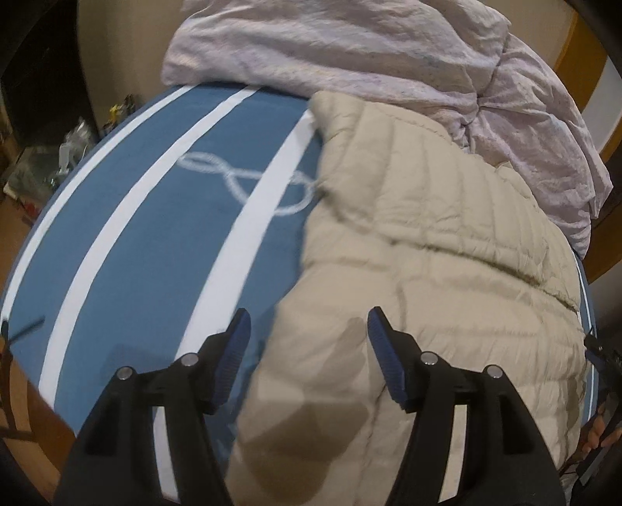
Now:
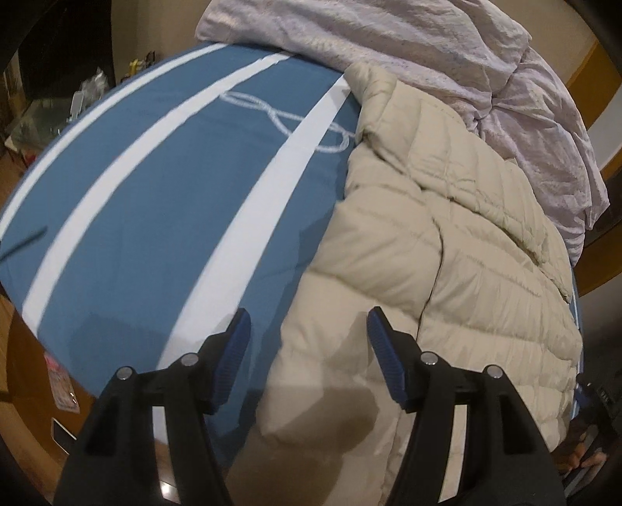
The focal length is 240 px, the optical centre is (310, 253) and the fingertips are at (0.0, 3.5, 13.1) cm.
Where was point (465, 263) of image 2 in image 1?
[433, 338]
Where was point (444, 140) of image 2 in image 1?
[421, 172]
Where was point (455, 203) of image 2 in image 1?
[434, 251]
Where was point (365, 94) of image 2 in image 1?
[326, 134]
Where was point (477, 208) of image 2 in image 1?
[461, 250]
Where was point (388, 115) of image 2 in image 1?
[350, 161]
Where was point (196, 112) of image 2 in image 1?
[155, 186]
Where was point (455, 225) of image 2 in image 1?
[430, 282]
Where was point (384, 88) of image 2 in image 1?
[345, 124]
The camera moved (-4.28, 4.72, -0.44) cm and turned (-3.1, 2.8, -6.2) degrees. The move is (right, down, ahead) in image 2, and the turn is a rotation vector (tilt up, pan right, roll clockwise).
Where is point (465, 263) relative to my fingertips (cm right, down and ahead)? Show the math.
Same point in image 1: (433, 338)
Lens distortion: too large to triangulate
Depth by eye: about 14.3 cm
Right of the camera: about 11.0 cm
Down from the camera: about 0.7 cm
From the fingertips = (right, down, depth) - fingertips = (11.0, 0.7, 14.3) - (0.0, 3.5, 13.1) = (11.0, -2.8, 1.2) cm
Would closing now pinch that exact spot? no
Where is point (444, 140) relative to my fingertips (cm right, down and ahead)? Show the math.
Same point in image 1: (421, 172)
Lens distortion: too large to triangulate
Depth by eye: about 22.2 cm
Right of the camera: about 15.6 cm
Down from the camera: about -13.1 cm
From the fingertips = (right, down, depth) - fingertips = (15.6, -13.1, 22.2) - (0.0, 3.5, 13.1) = (15.6, -16.6, 9.1) cm
Would closing now pinch that exact spot? no
